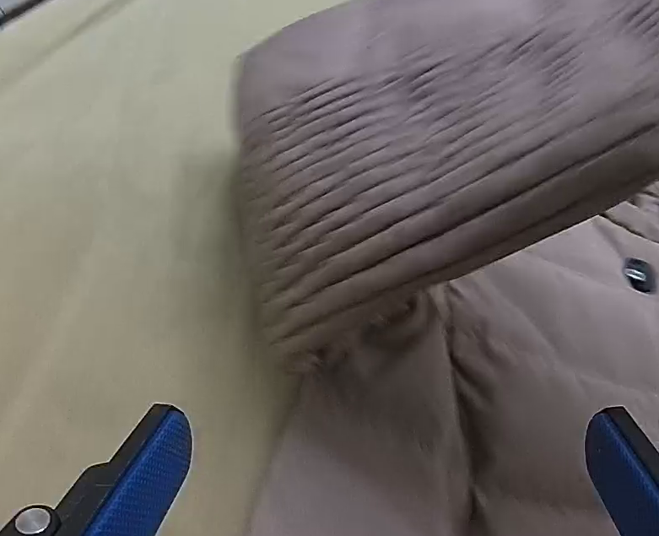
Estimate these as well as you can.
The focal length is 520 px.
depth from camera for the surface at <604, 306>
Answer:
8.7 inches
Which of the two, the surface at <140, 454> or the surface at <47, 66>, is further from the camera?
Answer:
the surface at <47, 66>
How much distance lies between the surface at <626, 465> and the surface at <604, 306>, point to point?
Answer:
6.2 inches
